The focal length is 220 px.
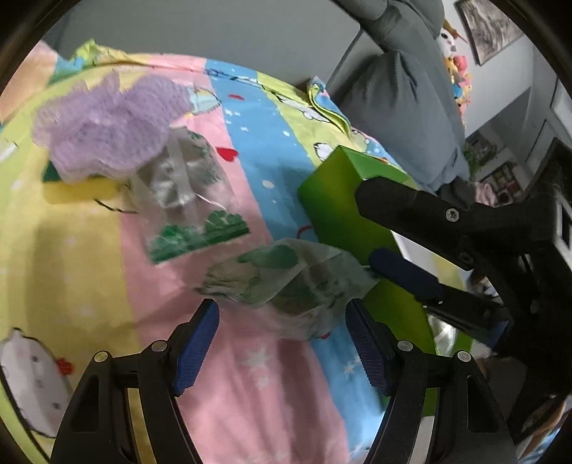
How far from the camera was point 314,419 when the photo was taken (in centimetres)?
12.0

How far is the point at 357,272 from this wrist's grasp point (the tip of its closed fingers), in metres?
0.048

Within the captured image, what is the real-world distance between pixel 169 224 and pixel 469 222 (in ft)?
0.446

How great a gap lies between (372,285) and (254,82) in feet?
1.391

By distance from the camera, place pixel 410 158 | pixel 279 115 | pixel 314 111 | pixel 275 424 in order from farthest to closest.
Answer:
pixel 410 158
pixel 314 111
pixel 279 115
pixel 275 424

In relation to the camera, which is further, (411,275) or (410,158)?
(410,158)

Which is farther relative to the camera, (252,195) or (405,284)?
(252,195)

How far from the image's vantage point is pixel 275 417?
0.109 meters

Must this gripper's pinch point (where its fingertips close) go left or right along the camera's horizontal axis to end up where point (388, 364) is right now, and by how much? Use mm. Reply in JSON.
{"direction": "right", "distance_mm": 38}

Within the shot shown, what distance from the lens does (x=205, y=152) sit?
124 millimetres

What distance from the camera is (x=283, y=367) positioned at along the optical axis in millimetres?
130

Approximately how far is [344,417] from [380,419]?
5.5 cm

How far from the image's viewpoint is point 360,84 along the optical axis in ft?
1.491

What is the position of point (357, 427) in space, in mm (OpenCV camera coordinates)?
(63, 157, 132)

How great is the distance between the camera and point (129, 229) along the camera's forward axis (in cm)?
12.1

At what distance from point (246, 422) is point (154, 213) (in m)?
0.135

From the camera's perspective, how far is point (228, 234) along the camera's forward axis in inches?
5.01

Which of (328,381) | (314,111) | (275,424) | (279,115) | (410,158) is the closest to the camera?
(275,424)

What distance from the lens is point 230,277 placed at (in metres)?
0.119

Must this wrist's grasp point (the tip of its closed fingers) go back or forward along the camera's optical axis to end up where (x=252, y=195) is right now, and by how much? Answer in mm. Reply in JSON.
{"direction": "forward", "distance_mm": 62}

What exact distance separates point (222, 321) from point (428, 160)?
0.850m

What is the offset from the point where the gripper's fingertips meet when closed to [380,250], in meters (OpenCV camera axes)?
(0.066, -0.030, 0.011)

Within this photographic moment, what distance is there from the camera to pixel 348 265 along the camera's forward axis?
5.08 inches

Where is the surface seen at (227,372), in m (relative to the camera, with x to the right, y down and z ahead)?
(-0.033, 0.076, 0.112)

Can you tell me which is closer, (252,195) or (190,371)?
(190,371)

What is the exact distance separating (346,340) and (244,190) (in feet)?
0.519

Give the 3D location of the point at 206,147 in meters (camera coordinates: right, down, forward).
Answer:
(-0.050, -0.061, 0.126)
